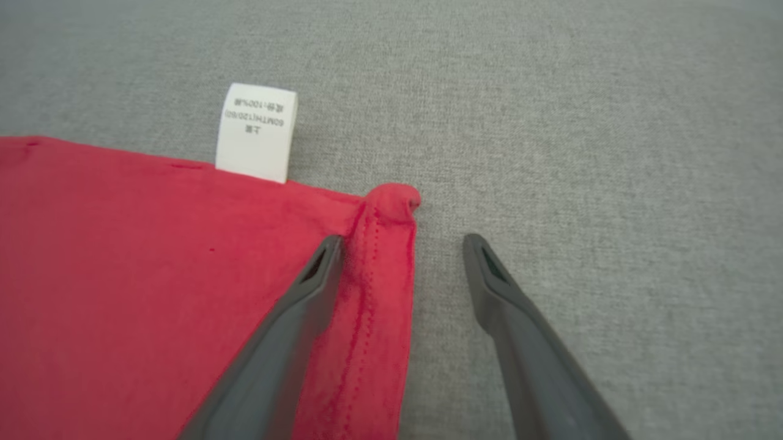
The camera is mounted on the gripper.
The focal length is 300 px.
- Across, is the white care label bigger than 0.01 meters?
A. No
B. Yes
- B. Yes
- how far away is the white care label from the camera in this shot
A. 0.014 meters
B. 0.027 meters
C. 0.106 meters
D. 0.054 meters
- C. 0.106 meters
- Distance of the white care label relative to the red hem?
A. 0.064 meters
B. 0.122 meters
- A. 0.064 meters
